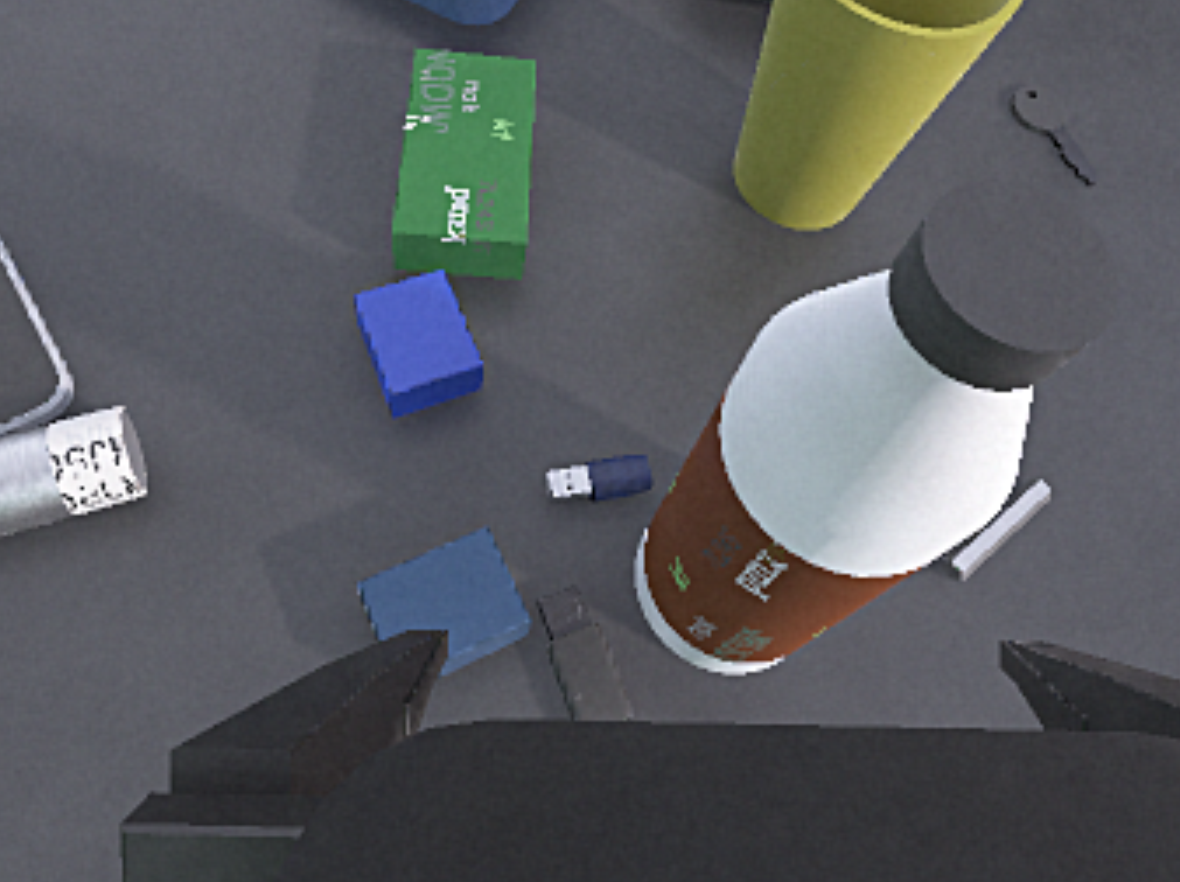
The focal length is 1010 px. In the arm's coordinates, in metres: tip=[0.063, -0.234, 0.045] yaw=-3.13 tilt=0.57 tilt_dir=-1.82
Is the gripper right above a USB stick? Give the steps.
USB stick: pixel (582, 659)
Where the gripper would land: (597, 752)
Gap right in the picture ~ -0.006 m
Gap up in the picture ~ 0.023 m
Picture right, in the arm's axes = (cos(yaw), sin(yaw)) = (cos(-3.13), sin(-3.13)) = (-1.000, -0.012)
Picture up, in the arm's axes = (-sin(yaw), cos(yaw)) = (0.012, -1.000)
Move = gap right * picture right + gap up * picture up = -0.006 * (-1.000, -0.012) + 0.023 * (0.012, -1.000) = (0.006, -0.023) m
Goal = tip + move = (0.063, -0.234) + (0.006, -0.023) = (0.069, -0.257) m
Distance to move = sqrt(0.006**2 + (-0.023)**2) = 0.024 m
Lined up (within 0.02 m)? 0.024 >= 0.02, so no
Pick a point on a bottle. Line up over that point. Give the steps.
Bottle: pixel (873, 428)
Where the gripper would land: (597, 752)
Gap right in the picture ~ 0.025 m
Gap up in the picture ~ 0.036 m
Picture right, in the arm's axes = (cos(yaw), sin(yaw)) = (cos(-3.13), sin(-3.13)) = (-1.000, -0.012)
Picture up, in the arm's axes = (-sin(yaw), cos(yaw)) = (0.012, -1.000)
Move = gap right * picture right + gap up * picture up = 0.025 * (-1.000, -0.012) + 0.036 * (0.012, -1.000) = (-0.025, -0.036) m
Goal = tip + move = (0.063, -0.234) + (-0.025, -0.036) = (0.038, -0.270) m
Distance to move = sqrt((-0.025)**2 + (-0.036)**2) = 0.044 m
Lined up before the move (within 0.02 m)? 0.044 >= 0.02, so no
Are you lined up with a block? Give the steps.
Block: pixel (449, 600)
Where the gripper would land: (597, 752)
Gap right in the picture ~ -0.044 m
Gap up in the picture ~ 0.035 m
Picture right, in the arm's axes = (cos(yaw), sin(yaw)) = (cos(-3.13), sin(-3.13)) = (-1.000, -0.012)
Picture up, in the arm's axes = (-sin(yaw), cos(yaw)) = (0.012, -1.000)
Move = gap right * picture right + gap up * picture up = -0.044 * (-1.000, -0.012) + 0.035 * (0.012, -1.000) = (0.044, -0.034) m
Goal = tip + move = (0.063, -0.234) + (0.044, -0.034) = (0.107, -0.268) m
Distance to move = sqrt(0.044**2 + (-0.034)**2) = 0.056 m
Lined up (within 0.02 m)? 0.056 >= 0.02, so no
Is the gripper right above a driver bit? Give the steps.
Driver bit: pixel (999, 530)
Where the gripper would land: (597, 752)
Gap right in the picture ~ 0.123 m
Gap up in the picture ~ 0.068 m
Picture right, in the arm's axes = (cos(yaw), sin(yaw)) = (cos(-3.13), sin(-3.13)) = (-1.000, -0.012)
Picture up, in the arm's axes = (-sin(yaw), cos(yaw)) = (0.012, -1.000)
Move = gap right * picture right + gap up * picture up = 0.123 * (-1.000, -0.012) + 0.068 * (0.012, -1.000) = (-0.122, -0.069) m
Goal = tip + move = (0.063, -0.234) + (-0.122, -0.069) = (-0.059, -0.303) m
Distance to move = sqrt((-0.122)**2 + (-0.069)**2) = 0.140 m
Lined up (within 0.02 m)? 0.140 >= 0.02, so no
